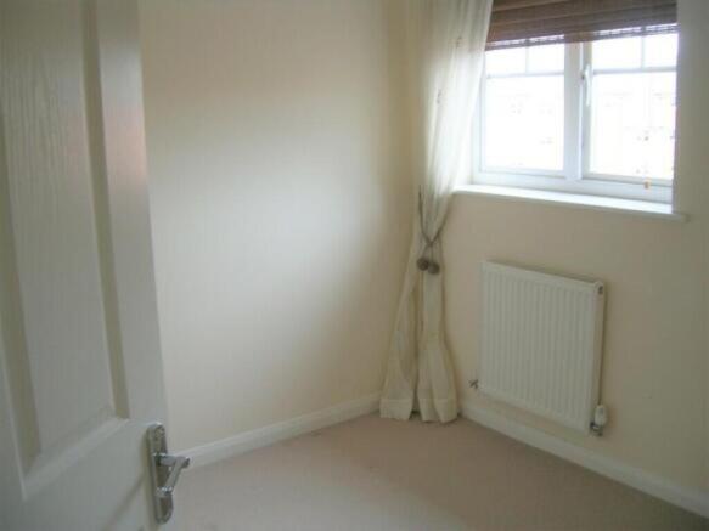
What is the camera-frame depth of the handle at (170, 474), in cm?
98.8
